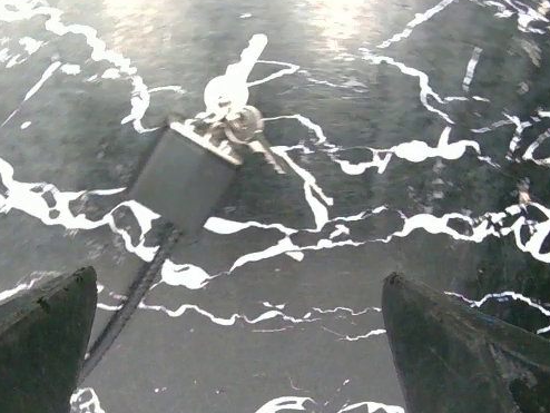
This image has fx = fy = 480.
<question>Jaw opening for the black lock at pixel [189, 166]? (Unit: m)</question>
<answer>roughly 0.034 metres</answer>
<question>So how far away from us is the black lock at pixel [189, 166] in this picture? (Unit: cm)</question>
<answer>roughly 19.4 centimetres</answer>
